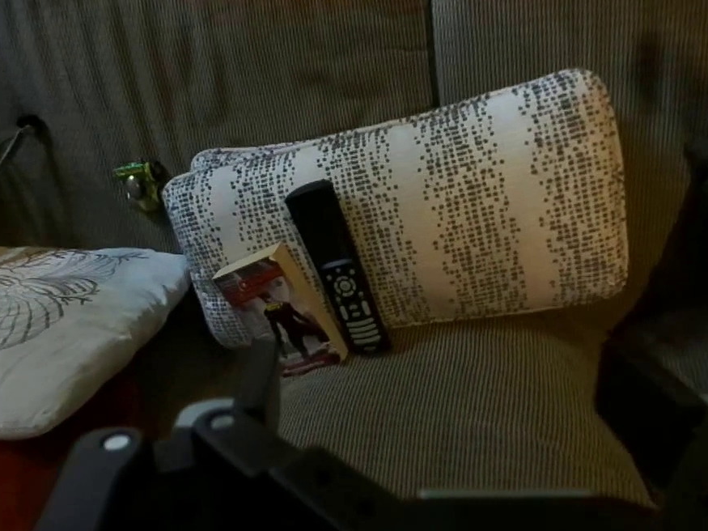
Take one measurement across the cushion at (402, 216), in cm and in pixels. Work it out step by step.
Actual size ≈ 25.4 cm
Edge pixels: (381, 123), (426, 323)
Apparent size = √((426 - 381)² + (323 - 123)²) = 205 px
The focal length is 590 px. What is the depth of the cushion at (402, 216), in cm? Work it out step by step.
Distance from the camera = focal length × actual size / apparent size = 590 × 25.4 / 205 = 73.1 cm
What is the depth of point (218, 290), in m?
0.819
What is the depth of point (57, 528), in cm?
8.7
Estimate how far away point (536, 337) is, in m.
0.746
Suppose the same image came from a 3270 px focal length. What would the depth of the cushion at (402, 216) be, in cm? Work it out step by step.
Distance from the camera = focal length × actual size / apparent size = 3270 × 25.4 / 205 = 405.2 cm
